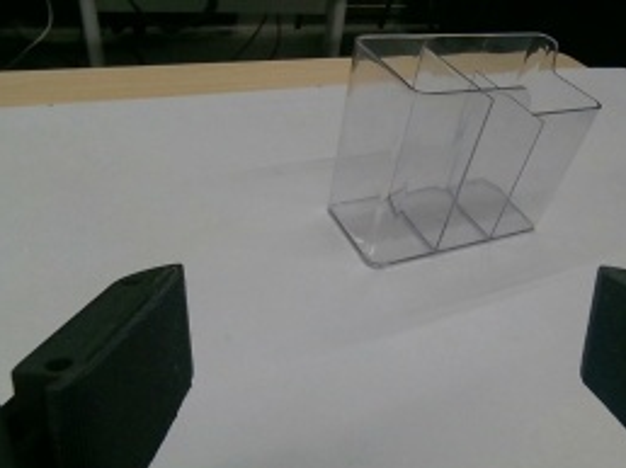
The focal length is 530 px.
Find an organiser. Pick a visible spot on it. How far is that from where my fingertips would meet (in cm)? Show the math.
Where the fingertips would meet: at (401, 300), depth: about 11.2 cm
Organiser: at (459, 146), depth: about 25.2 cm
Forward = object depth - fingertip depth = 25.2 - 11.2 = 14.0 cm
Right of the fingertips: about 4.0 cm
Down from the fingertips: about -7.1 cm
Total distance = sqrt(forward^2 + right^2 + down^2) = sqrt(14.0^2 + 4.0^2 + (-7.1)^2) = 16.2 cm
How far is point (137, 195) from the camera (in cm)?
30.0
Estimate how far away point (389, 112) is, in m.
0.239
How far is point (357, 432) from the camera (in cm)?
21.7
